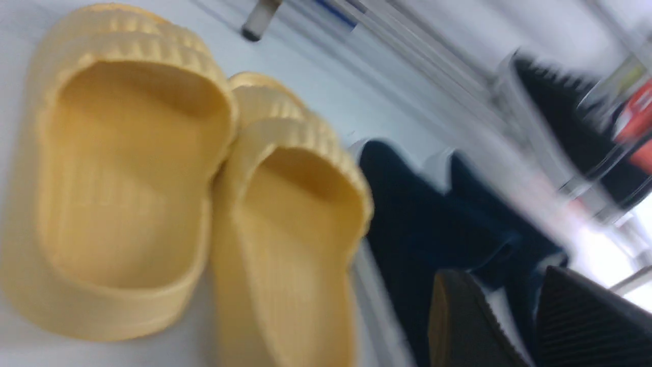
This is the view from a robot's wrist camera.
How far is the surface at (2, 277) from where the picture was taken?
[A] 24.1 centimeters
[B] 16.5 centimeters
B
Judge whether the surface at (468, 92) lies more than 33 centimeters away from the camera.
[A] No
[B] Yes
B
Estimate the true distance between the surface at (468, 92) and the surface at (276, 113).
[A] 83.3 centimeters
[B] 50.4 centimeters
B
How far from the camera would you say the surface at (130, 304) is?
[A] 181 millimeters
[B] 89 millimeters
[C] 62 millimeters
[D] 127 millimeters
A
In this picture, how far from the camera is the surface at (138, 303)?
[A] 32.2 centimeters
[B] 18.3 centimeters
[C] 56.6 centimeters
B
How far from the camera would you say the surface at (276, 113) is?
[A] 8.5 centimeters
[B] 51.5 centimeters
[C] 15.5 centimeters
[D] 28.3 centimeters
D
